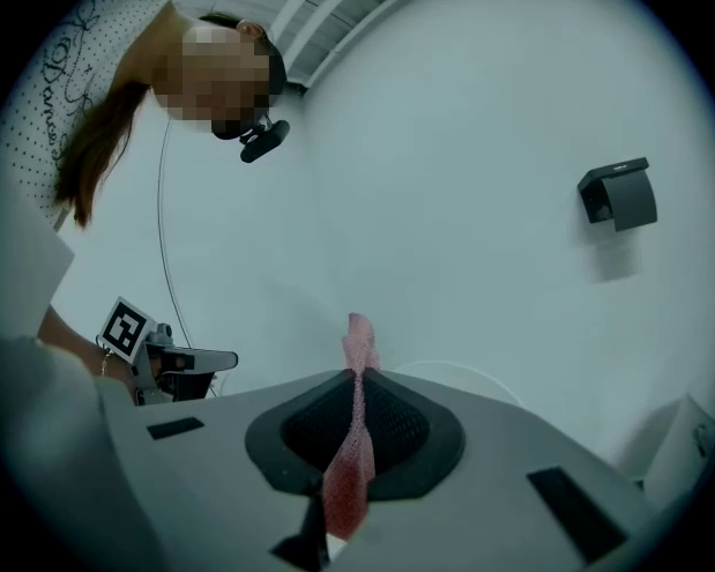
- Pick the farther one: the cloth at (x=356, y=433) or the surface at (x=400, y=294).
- the surface at (x=400, y=294)
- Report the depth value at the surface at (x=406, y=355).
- 0.682 m
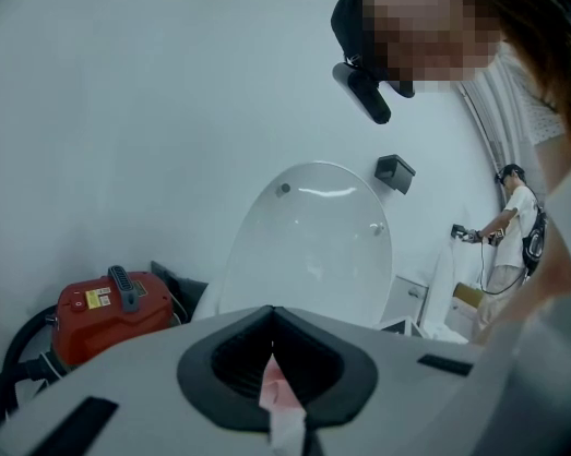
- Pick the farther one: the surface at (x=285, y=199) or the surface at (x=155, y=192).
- the surface at (x=155, y=192)
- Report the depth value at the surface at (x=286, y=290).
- 0.270 m
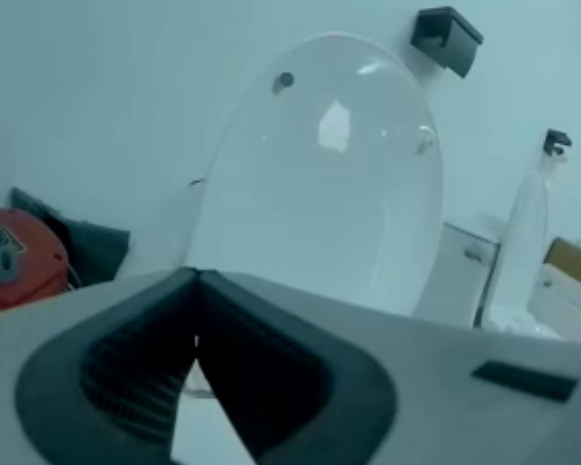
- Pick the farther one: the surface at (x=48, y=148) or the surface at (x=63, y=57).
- the surface at (x=48, y=148)
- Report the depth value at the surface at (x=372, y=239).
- 0.444 m
